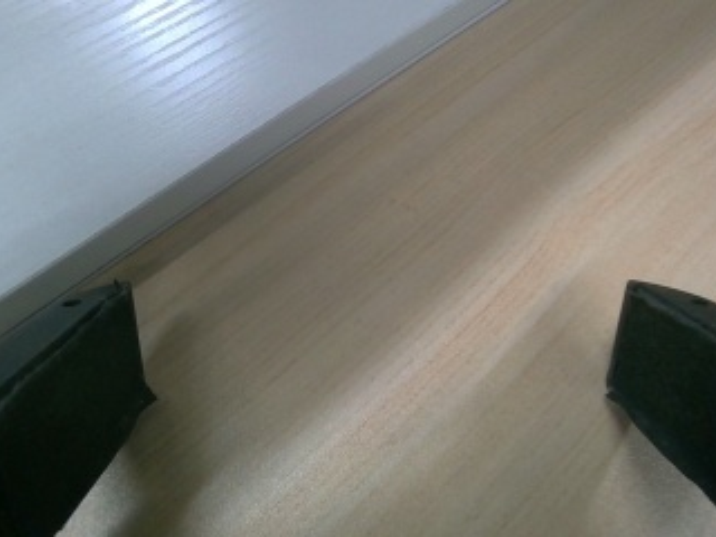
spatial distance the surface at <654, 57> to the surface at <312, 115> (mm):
115
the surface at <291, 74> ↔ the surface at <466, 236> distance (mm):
62
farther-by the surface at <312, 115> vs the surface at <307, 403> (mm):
29
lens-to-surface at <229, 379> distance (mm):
104
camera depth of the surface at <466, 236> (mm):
126
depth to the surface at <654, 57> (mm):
162
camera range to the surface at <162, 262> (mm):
116
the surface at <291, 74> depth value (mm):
127
